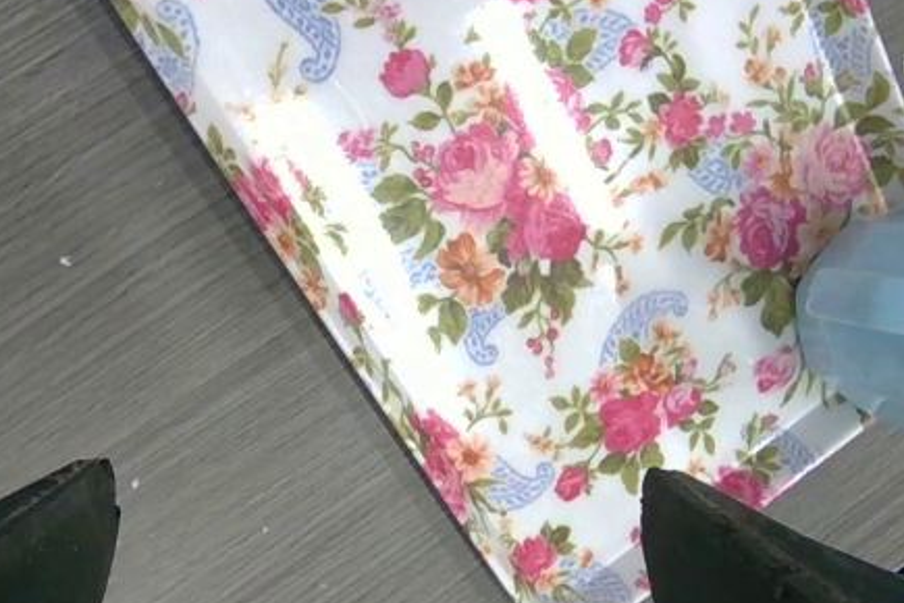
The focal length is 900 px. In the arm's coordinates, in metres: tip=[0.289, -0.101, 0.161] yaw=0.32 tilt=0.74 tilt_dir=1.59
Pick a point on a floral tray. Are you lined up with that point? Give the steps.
Floral tray: pixel (510, 119)
Going straight down, the gripper lands at: (264, 353)
Offset right in the picture ≈ 0.080 m
Offset up in the picture ≈ 0.074 m
Picture right, in the arm's axes = (cos(yaw), sin(yaw)) = (cos(0.32), sin(0.32)) = (0.949, 0.315)
Picture up, in the arm's axes = (-sin(yaw), cos(yaw)) = (-0.315, 0.949)
Move = offset right × picture right + offset up × picture up = 0.080 × (0.949, 0.315) + 0.074 × (-0.315, 0.949) = (0.053, 0.095) m
Goal = tip + move = (0.289, -0.101) + (0.053, 0.095) = (0.342, -0.006) m
Distance to move = √(0.053² + 0.095²) = 0.109 m
Lined up (within 0.02 m)? 0.109 ≥ 0.02, so no
